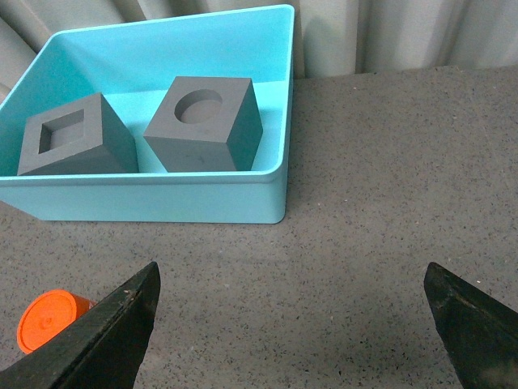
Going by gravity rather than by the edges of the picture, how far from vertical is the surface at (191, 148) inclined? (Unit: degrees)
around 1 degree

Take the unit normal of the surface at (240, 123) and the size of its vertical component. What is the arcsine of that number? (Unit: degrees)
around 1 degree

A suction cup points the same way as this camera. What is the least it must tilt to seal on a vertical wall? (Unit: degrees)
around 56 degrees

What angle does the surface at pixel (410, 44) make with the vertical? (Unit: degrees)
around 1 degree

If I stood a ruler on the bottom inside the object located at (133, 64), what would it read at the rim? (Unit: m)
around 0.10 metres

